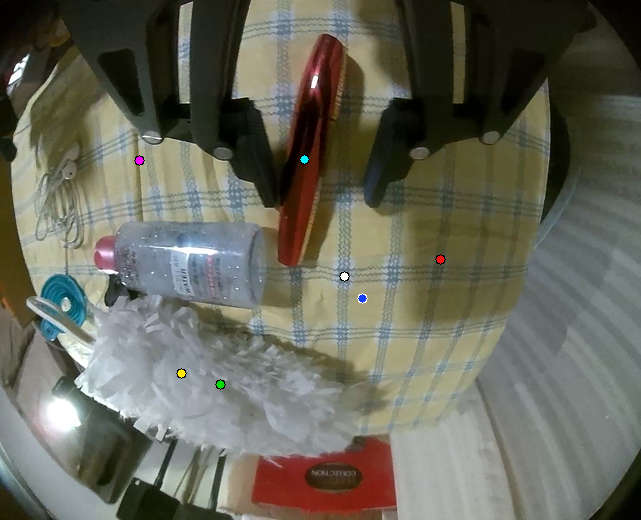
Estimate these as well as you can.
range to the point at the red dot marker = 137 mm
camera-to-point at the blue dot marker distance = 149 mm
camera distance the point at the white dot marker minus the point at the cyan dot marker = 39 mm
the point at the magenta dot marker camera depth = 115 mm
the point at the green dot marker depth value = 120 mm
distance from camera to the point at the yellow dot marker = 115 mm
